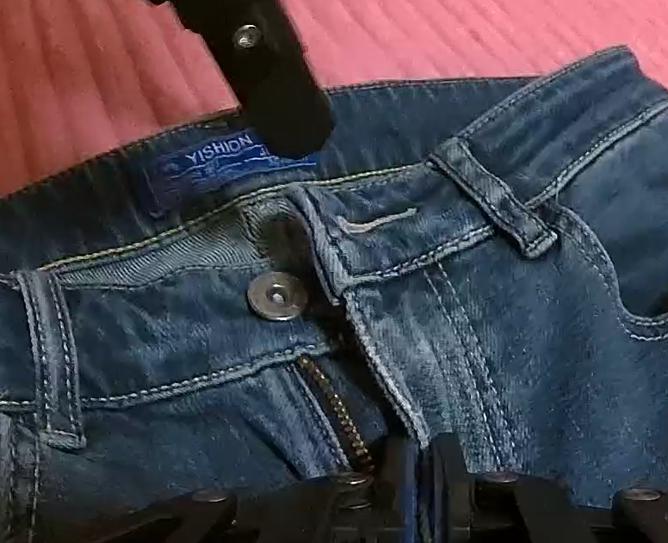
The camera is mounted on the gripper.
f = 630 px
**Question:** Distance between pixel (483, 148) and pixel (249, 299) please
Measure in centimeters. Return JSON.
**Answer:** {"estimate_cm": 9.2}

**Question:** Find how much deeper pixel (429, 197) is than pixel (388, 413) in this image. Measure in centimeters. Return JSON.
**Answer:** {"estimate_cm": 3.7}

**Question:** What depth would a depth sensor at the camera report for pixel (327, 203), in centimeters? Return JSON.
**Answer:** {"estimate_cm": 18.3}

